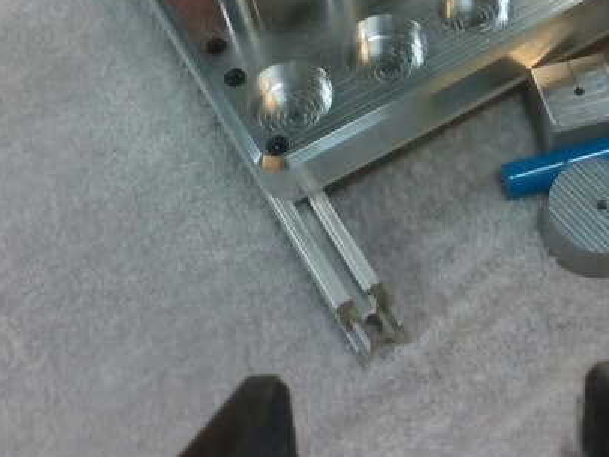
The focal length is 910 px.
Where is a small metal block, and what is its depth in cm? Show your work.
Location: (579, 107)
Edges: (567, 61), (587, 140)
Apparent size = √((587 - 567)² + (140 - 61)²) = 81 px
Real size ≈ 4.3 cm
Distance = focal length · real size / apparent size = 910 · 4.3 / 81 = 48.3 cm
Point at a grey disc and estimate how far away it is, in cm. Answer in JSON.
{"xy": [599, 217], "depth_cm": 42.1}
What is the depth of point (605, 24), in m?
0.471
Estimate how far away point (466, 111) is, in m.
0.464
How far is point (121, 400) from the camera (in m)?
0.421
